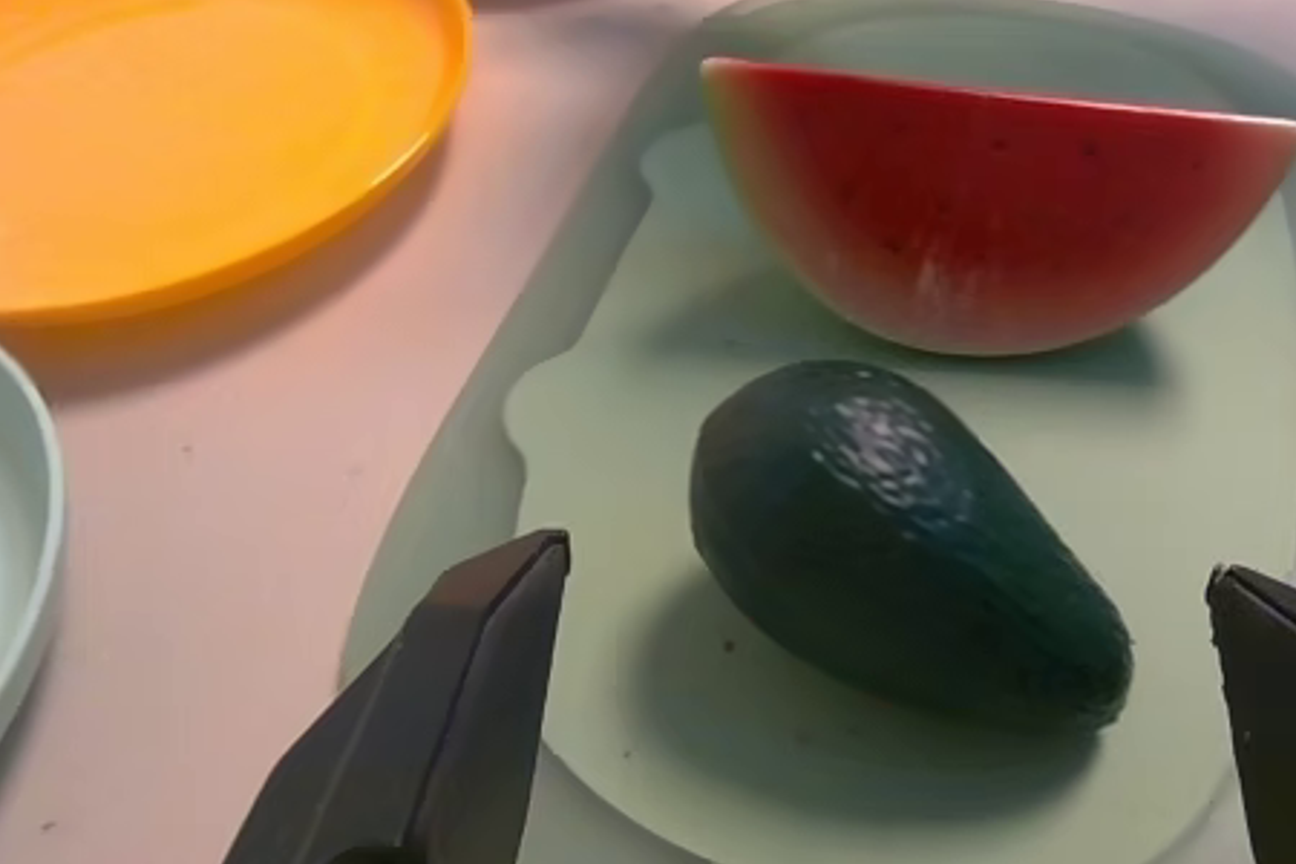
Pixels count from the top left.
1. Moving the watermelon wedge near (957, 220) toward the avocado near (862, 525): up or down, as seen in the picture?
down
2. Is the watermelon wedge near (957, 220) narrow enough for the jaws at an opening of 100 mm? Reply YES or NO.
YES
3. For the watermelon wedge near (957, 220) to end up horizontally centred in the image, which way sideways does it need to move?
left
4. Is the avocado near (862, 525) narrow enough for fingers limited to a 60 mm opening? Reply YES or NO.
YES
